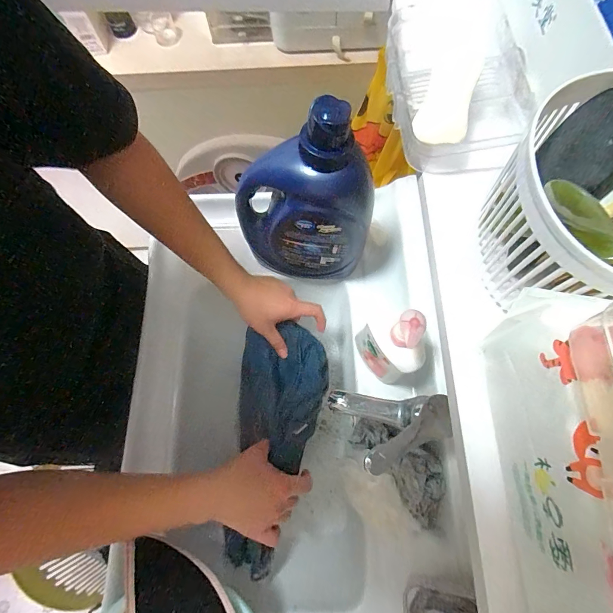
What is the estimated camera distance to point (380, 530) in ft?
1.52

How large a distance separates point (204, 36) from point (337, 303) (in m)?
0.63

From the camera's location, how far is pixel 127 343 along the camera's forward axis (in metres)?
0.56

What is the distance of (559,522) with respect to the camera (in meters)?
0.14

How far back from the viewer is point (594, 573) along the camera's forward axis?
0.12 m

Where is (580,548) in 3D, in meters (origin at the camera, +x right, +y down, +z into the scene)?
(0.102, 0.090, 0.129)

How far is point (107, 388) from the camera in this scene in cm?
53.0

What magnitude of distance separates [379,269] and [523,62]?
0.38 meters

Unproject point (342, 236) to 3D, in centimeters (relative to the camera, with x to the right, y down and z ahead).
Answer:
(4.9, -9.5, 47.4)

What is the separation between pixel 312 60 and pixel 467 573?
88.3cm

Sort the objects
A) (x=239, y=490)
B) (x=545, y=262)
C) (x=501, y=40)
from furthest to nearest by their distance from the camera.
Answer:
1. (x=239, y=490)
2. (x=501, y=40)
3. (x=545, y=262)

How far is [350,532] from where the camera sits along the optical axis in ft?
1.83

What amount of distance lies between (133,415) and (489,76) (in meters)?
0.59

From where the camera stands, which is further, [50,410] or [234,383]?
[234,383]

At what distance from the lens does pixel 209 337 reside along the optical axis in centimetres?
58.5

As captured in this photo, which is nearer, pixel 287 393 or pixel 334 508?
pixel 287 393

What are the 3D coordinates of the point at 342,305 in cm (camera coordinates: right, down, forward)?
(6.6, -0.3, 63.3)

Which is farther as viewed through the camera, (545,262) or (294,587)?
(294,587)

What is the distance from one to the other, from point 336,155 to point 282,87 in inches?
19.26

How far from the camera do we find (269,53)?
0.72m

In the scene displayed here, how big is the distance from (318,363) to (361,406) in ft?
0.44

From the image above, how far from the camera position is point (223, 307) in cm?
58.6

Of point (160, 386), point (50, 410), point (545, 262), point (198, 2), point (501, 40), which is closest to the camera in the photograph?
point (545, 262)
